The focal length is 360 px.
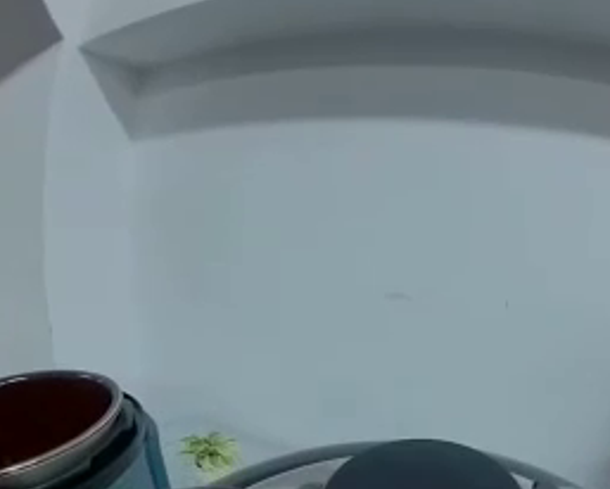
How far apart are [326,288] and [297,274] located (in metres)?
0.056

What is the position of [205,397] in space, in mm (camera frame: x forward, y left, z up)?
(718, 217, -302)

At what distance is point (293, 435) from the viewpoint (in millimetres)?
640

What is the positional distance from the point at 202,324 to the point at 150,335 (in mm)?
149

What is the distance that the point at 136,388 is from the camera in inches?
30.71

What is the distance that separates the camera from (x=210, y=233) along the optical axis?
0.694 meters

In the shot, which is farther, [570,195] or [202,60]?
[202,60]

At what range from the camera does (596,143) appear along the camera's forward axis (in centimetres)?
42.5

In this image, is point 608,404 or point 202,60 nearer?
point 608,404

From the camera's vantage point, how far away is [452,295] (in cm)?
51.9

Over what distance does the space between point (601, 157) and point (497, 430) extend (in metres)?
0.488

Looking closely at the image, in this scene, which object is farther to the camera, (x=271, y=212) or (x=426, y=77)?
(x=271, y=212)

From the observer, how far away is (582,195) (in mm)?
435

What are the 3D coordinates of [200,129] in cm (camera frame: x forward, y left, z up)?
(70.0, 19.8, 21.4)

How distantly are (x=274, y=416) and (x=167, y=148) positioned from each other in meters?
0.553

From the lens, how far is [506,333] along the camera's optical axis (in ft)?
1.583

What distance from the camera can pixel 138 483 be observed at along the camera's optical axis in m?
0.292
